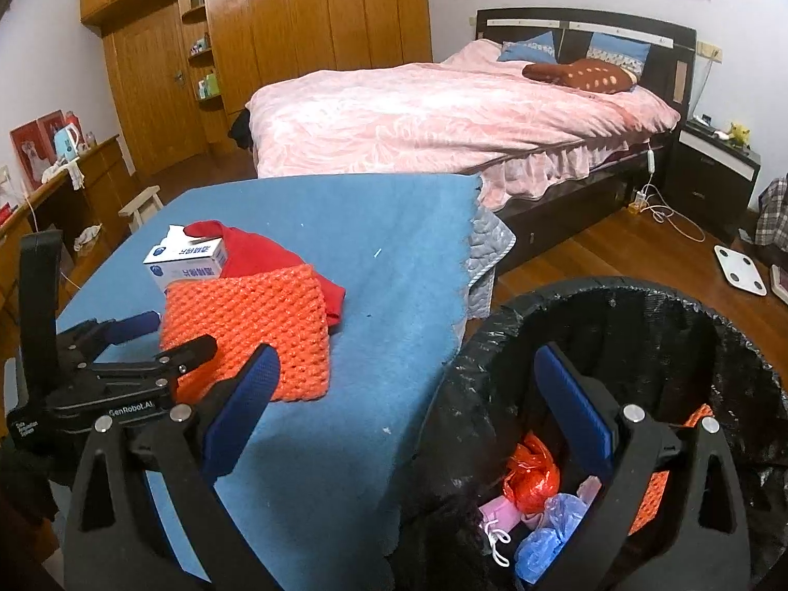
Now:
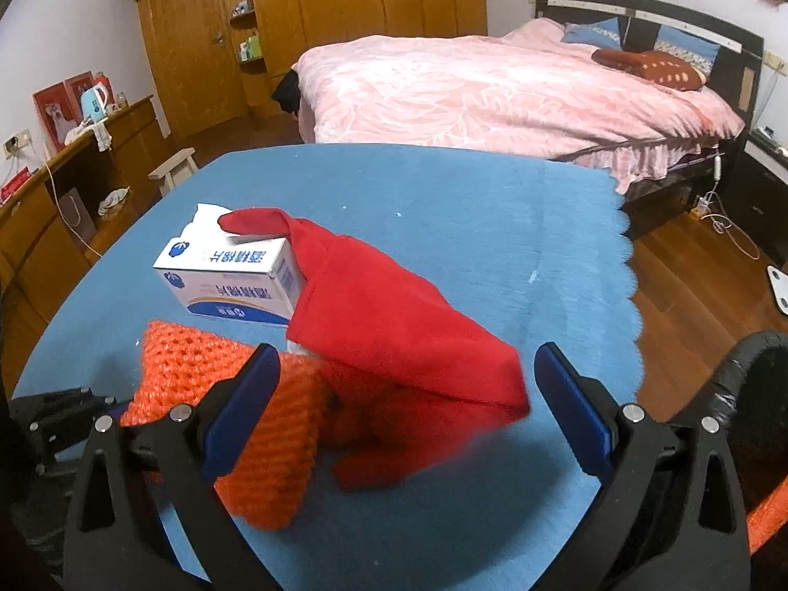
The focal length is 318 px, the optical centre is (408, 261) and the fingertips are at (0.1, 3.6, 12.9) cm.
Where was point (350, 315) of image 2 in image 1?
[249, 272]
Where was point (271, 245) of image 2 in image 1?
[213, 242]
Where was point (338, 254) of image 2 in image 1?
[247, 243]
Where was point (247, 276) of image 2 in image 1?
[200, 260]
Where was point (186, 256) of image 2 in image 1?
[164, 254]
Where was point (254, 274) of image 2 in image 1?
[204, 258]
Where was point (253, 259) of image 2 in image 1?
[203, 250]
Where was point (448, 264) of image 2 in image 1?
[328, 253]
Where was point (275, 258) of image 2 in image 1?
[215, 248]
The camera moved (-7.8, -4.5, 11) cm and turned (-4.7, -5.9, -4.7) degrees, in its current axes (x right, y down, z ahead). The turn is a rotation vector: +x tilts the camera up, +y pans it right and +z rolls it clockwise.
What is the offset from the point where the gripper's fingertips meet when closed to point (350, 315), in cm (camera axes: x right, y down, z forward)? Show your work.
In image 1: (249, 272)
Lens distortion: small
With the camera's turn undone = (249, 272) rotated by (4.7, 5.9, 4.7) degrees = (288, 235)
Parallax in y = 235 − 315 = -80 px
Pixels from centre = 235 − 261 = -26 px
Depth = (focal length × move down − pixels from centre × move ahead) / parallax = (318 × (-4.5) − (-26) × 11) / (-80) = (-1431 − (-286)) / (-80) = -1145 / (-80) = 14.3 cm
Right of the camera = (x − centre x) × depth / focal length = (350 − 408) × 14.3 / 318 = -2.6 cm
Down from the camera = (y − centre y) × depth / focal length = (315 − 261) × 14.3 / 318 = 2.4 cm
Offset = (right, down, depth) − fingertips = (-2.6, 2.4, 14.3) − (0.1, 3.6, 12.9) = (-2.7, -1.2, 1.4) cm
If I closed now, would that point be between the fingertips? no
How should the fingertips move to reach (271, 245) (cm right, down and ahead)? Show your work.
In image 1: (213, 242)
Lens distortion: too large to triangulate
Depth ≈ 16.7 cm
Right of the camera ≈ -7.7 cm
Down from the camera ≈ -0.9 cm
Offset = (right, down, depth) − fingertips = (-7.7, -0.9, 16.7) − (0.1, 3.6, 12.9) = (-7.8, -4.5, 3.8) cm
If I closed now, would that point be between the fingertips? no
